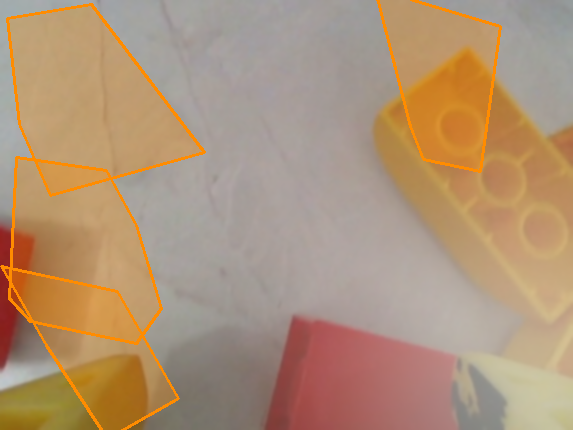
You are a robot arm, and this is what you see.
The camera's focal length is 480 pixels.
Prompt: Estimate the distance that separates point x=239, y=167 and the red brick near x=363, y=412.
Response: 6.9 centimetres

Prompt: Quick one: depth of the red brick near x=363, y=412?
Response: 9.1 centimetres

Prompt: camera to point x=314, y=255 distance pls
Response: 12.7 centimetres

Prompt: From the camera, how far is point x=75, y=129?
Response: 12.4 centimetres

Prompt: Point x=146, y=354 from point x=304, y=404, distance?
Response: 4.7 centimetres

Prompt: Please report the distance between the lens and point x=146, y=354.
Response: 11.8 centimetres

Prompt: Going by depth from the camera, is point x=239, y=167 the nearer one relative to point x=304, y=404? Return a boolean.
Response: false

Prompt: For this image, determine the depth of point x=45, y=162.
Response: 12.2 centimetres

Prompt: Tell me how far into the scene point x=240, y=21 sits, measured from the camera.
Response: 13.6 centimetres

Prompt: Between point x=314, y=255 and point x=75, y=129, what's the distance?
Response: 7.1 centimetres

